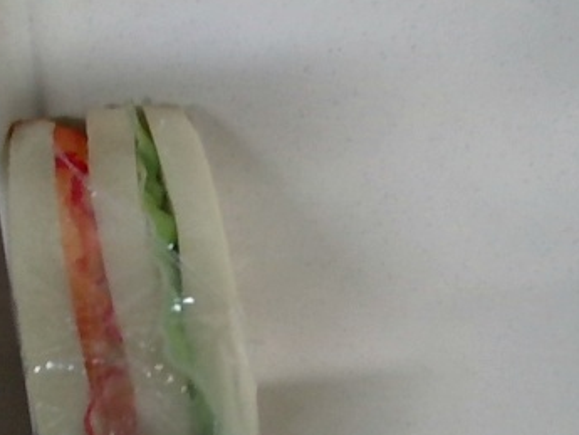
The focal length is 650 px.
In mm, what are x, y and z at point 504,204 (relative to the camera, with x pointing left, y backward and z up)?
(-63, -191, 4)

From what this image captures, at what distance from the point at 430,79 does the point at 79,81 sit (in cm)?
9.5

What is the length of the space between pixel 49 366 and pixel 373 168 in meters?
0.101

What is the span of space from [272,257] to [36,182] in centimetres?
7.0

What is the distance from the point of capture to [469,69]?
0.179 m

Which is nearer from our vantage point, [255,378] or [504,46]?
[504,46]

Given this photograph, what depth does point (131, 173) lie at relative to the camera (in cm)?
15.8

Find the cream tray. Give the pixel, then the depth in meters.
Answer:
(495,69), 0.180 meters

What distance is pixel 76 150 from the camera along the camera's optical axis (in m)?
0.162

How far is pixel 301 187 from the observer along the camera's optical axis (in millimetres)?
186

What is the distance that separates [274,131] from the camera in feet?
0.595

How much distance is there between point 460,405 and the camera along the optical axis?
211mm

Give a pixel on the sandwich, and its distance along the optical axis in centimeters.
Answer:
(135, 370), 13.7 centimeters

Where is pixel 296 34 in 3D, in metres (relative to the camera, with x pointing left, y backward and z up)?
(-0.002, -0.174, 0.049)

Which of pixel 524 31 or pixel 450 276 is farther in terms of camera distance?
pixel 450 276

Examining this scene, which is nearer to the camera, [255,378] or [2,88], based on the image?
[2,88]

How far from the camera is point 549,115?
18.4 centimetres

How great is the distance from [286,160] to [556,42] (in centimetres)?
8.0

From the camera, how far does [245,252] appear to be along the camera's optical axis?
0.627 feet
